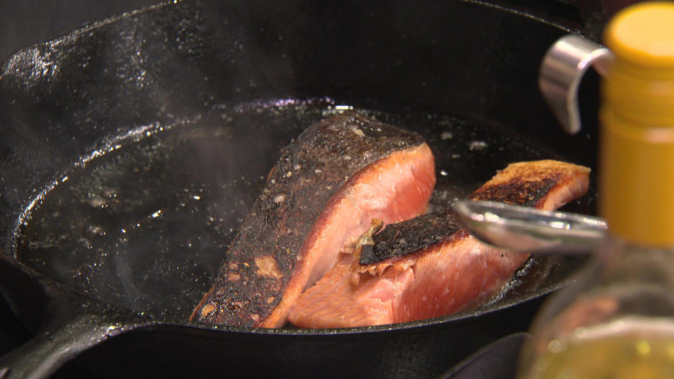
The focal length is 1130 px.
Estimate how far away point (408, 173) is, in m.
0.545
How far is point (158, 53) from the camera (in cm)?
66.2
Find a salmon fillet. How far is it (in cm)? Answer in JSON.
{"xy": [432, 259], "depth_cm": 47.8}
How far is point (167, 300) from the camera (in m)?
0.508
